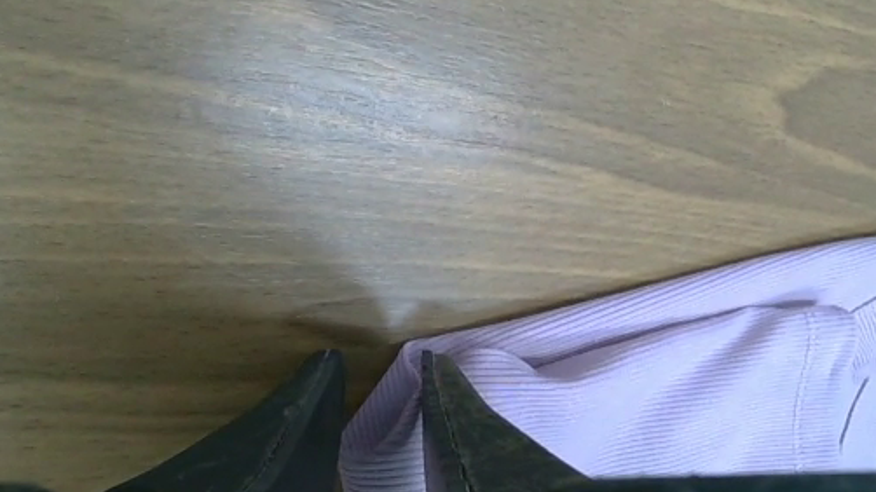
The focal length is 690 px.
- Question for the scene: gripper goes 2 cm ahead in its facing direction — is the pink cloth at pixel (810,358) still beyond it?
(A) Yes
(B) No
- (A) Yes
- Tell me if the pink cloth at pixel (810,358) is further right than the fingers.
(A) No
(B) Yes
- (B) Yes
